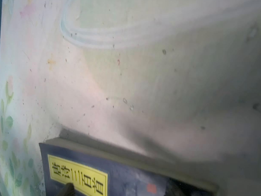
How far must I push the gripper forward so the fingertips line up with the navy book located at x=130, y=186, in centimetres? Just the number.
1.0
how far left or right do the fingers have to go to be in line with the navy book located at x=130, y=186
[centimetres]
right: 1.1
